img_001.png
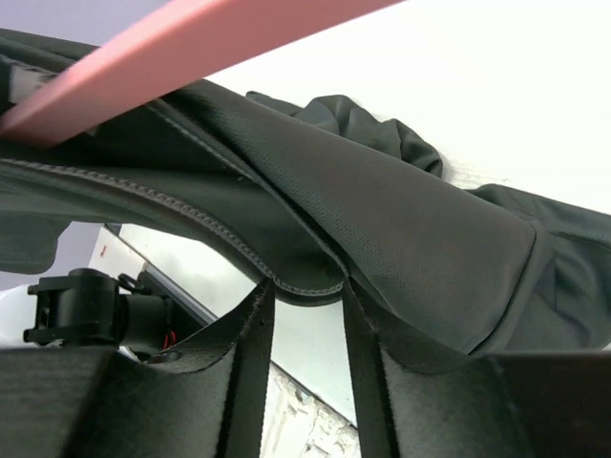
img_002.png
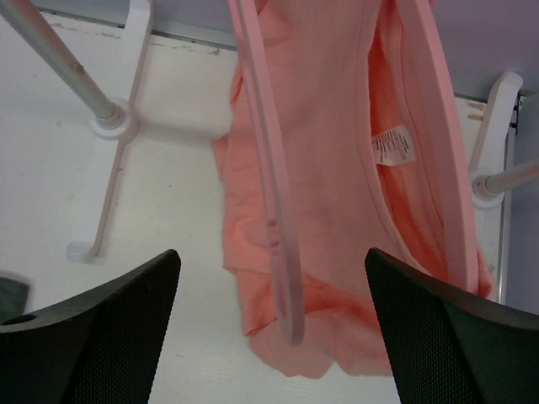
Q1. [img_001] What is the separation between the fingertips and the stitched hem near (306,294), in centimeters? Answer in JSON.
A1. {"value_cm": 0.6}

